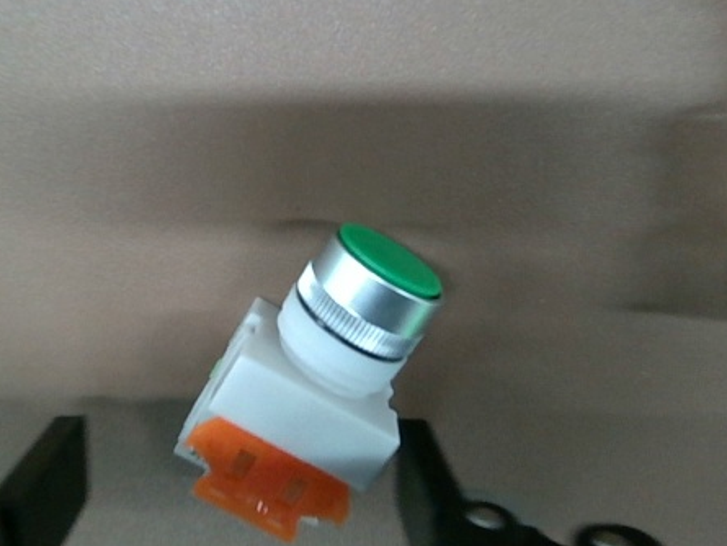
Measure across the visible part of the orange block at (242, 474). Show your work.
Real size ≈ 3.4 cm
Edge pixels: (188, 445), (333, 522)
Size in the image = sqrt((333 - 188)^2 + (522 - 445)^2) = 164 px
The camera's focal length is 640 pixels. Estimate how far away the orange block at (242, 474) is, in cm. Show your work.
Distance from the camera = focal length * real size / size in the image = 640 * 3.4 / 164 = 13.3 cm
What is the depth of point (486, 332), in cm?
14.5
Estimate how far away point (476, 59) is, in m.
0.129
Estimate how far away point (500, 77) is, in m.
0.129
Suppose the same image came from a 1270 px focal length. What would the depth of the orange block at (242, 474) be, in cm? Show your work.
Distance from the camera = focal length * real size / size in the image = 1270 * 3.4 / 164 = 26.3 cm
